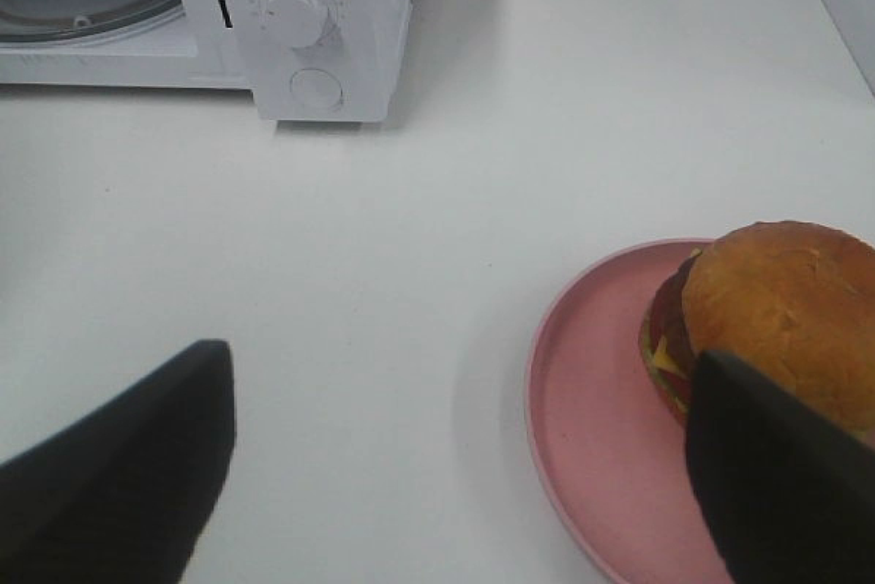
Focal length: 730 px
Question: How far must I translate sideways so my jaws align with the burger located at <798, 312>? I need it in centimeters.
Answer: right 13.6cm

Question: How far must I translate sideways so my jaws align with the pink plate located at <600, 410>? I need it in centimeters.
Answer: right 6.9cm

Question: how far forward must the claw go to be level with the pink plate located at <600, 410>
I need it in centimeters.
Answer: 20.2cm

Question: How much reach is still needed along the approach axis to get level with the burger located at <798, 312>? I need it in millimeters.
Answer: 158mm

